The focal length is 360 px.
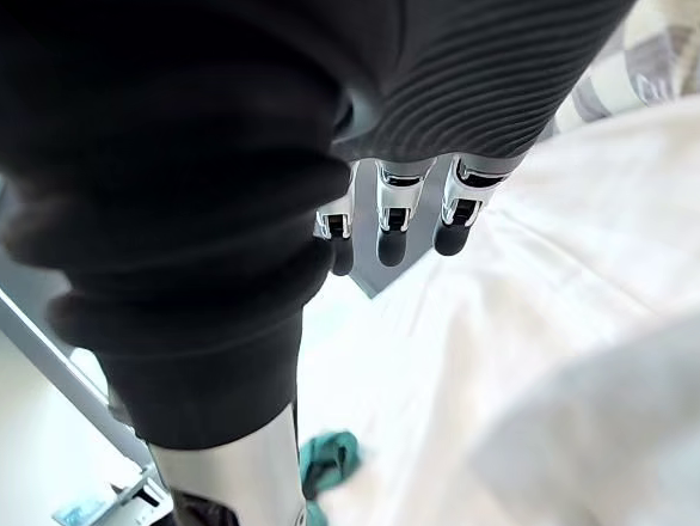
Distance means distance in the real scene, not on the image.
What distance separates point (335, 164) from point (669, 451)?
15.8cm

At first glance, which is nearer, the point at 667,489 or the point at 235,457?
the point at 235,457

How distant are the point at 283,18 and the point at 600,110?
2.051ft

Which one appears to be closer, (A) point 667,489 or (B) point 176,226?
(B) point 176,226

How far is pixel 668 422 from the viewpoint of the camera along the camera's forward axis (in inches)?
5.32

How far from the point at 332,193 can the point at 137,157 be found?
29mm

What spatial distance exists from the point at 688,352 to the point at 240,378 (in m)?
0.18

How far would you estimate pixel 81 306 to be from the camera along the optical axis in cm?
5.1

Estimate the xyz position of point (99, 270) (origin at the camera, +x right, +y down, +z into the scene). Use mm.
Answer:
(-34, 1, 49)

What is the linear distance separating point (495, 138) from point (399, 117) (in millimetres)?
28

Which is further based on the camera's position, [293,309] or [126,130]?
[293,309]

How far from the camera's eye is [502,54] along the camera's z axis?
0.07 meters

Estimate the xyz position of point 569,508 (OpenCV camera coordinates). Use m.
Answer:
(0.086, 0.096, 0.139)

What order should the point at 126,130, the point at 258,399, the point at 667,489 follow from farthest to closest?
1. the point at 667,489
2. the point at 258,399
3. the point at 126,130

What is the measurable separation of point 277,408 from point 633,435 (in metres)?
0.15

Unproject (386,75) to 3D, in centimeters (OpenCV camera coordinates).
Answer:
(0.6, -3.2, 6.3)

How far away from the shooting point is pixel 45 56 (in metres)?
0.04

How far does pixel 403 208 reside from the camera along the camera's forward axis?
0.16 metres

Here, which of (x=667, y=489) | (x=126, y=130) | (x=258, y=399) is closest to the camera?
(x=126, y=130)

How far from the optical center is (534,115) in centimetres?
8.5

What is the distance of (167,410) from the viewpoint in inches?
2.21

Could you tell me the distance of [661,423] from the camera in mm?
137

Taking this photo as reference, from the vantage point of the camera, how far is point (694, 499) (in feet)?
0.36
